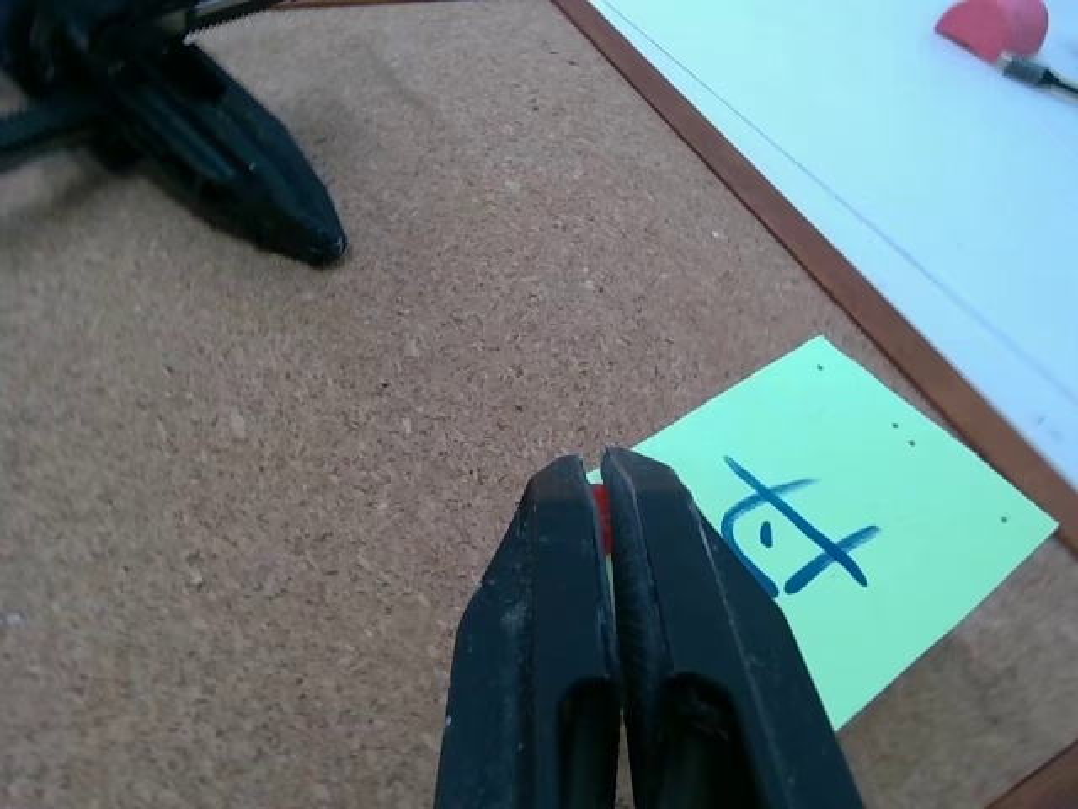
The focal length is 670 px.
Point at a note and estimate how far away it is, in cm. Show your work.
Pixel: (869, 523)
Edges: (761, 369), (948, 630)
Span in pixels = √((948 - 761)² + (630 - 369)²) = 321 px
Real span ≈ 8.1 cm
Distance = focal length × real span / span in pixels = 670 × 8.1 / 321 = 16.9 cm
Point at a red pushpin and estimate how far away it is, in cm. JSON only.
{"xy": [986, 26], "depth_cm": 41.9}
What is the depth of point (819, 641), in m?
0.14
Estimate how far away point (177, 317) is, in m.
0.18
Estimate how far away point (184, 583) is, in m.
0.14
